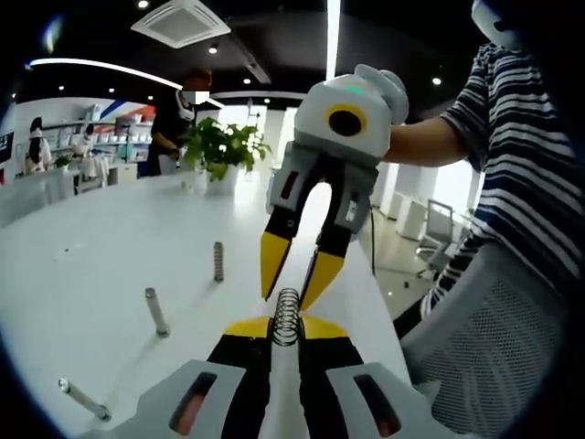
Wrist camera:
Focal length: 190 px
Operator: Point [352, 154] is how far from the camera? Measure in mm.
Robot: It's about 142 millimeters away.
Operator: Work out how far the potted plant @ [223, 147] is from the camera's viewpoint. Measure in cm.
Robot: 70.4 centimeters.
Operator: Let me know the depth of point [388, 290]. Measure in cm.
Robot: The depth is 176.3 centimeters.
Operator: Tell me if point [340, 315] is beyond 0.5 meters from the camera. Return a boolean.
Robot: False
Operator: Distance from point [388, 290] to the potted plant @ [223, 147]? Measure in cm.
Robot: Somewhere around 194.3 centimeters.
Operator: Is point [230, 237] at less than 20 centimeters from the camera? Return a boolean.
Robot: False
